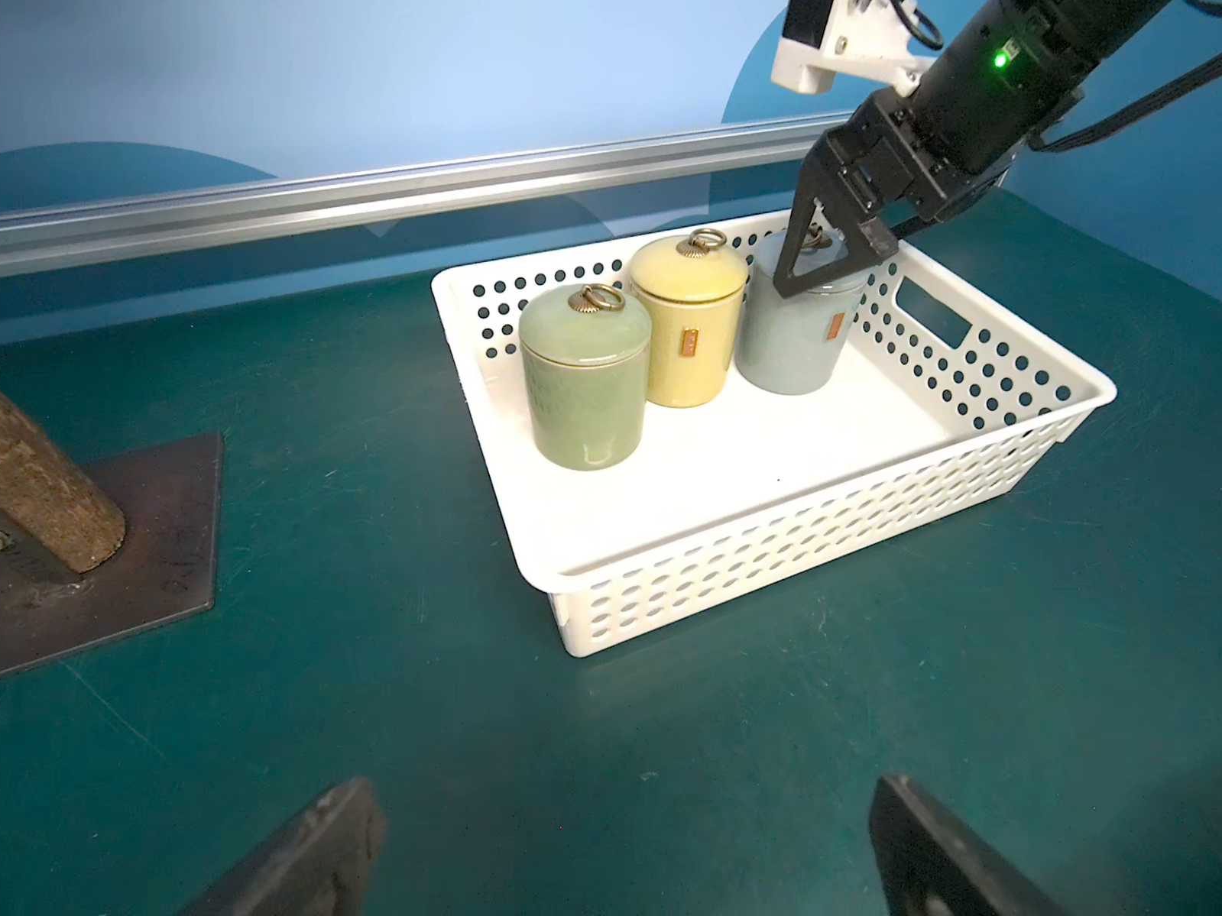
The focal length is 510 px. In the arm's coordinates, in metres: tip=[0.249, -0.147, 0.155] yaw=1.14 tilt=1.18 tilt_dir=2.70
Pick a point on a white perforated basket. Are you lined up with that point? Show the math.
White perforated basket: at (761, 481)
Going straight down, the gripper lands at: (619, 888)
Offset right in the image ≈ 0.092 m
Offset up in the image ≈ 0.201 m
Image right, in the arm's axes = (cos(yaw), sin(yaw)) = (cos(1.14), sin(1.14)) = (0.418, 0.909)
Image up, in the arm's axes = (-sin(yaw), cos(yaw)) = (-0.909, 0.418)
Move = offset right * image right + offset up * image up = 0.092 * (0.418, 0.909) + 0.201 * (-0.909, 0.418) = (-0.144, 0.168) m
Target = tip + move = (0.249, -0.147) + (-0.144, 0.168) = (0.105, 0.021) m
Distance to move = sqrt((-0.144)^2 + 0.168^2) = 0.221 m
Lined up (within 0.02 m)? 0.221 >= 0.02, so no
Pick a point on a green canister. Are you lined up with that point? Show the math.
Green canister: at (583, 328)
Going straight down, the gripper lands at: (619, 888)
Offset right in the image ≈ -0.022 m
Offset up in the image ≈ 0.231 m
Image right, in the arm's axes = (cos(yaw), sin(yaw)) = (cos(1.14), sin(1.14)) = (0.418, 0.909)
Image up, in the arm's axes = (-sin(yaw), cos(yaw)) = (-0.909, 0.418)
Move = offset right * image right + offset up * image up = -0.022 * (0.418, 0.909) + 0.231 * (-0.909, 0.418) = (-0.219, 0.077) m
Target = tip + move = (0.249, -0.147) + (-0.219, 0.077) = (0.030, -0.070) m
Distance to move = sqrt((-0.219)^2 + 0.077^2) = 0.232 m
Lined up (within 0.02 m)? 0.232 >= 0.02, so no
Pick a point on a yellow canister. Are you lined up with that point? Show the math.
Yellow canister: at (690, 274)
Going straight down, the gripper lands at: (619, 888)
Offset right in the image ≈ 0.042 m
Offset up in the image ≈ 0.285 m
Image right, in the arm's axes = (cos(yaw), sin(yaw)) = (cos(1.14), sin(1.14)) = (0.418, 0.909)
Image up, in the arm's axes = (-sin(yaw), cos(yaw)) = (-0.909, 0.418)
Move = offset right * image right + offset up * image up = 0.042 * (0.418, 0.909) + 0.285 * (-0.909, 0.418) = (-0.242, 0.157) m
Target = tip + move = (0.249, -0.147) + (-0.242, 0.157) = (0.007, 0.010) m
Distance to move = sqrt((-0.242)^2 + 0.157^2) = 0.288 m
Lined up (within 0.02 m)? 0.288 >= 0.02, so no
